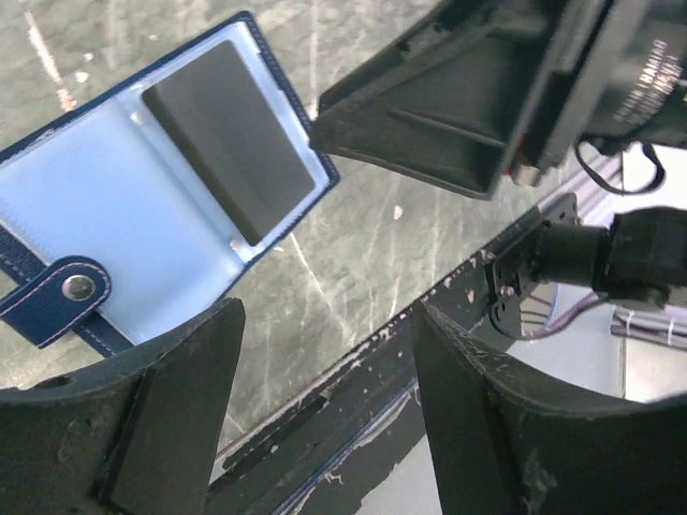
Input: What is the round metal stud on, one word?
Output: Strap
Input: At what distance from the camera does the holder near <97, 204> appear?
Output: The camera is 162 millimetres from the holder near <97, 204>.
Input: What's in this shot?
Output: A blue-edged holder with a clear cover and a dark rectangle in it lies on a scuffed grey surface, with black gripper parts around it.
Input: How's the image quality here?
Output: Fairly sharp, a bit washed out
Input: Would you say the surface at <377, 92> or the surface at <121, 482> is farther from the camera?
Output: The surface at <377, 92>, it's more distant.
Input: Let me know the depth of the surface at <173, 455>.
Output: The depth is 91 millimetres.
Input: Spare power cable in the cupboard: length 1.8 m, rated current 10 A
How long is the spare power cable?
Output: The spare power cable is 1.8 m long.
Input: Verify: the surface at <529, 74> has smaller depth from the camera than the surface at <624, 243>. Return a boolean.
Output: True
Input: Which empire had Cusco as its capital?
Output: Cusco was the capital of the Inca Empire.
